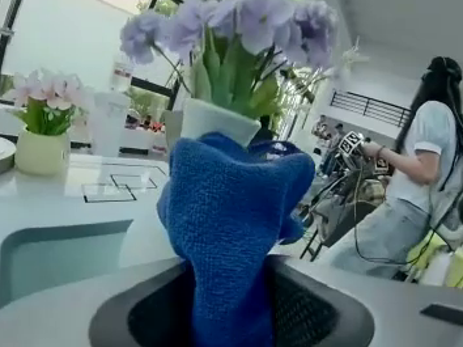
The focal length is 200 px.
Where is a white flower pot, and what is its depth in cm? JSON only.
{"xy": [211, 119], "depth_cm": 12.2}
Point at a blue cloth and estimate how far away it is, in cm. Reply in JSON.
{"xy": [230, 238], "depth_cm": 7.4}
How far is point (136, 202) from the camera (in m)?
0.359
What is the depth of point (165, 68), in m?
3.047
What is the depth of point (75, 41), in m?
1.940
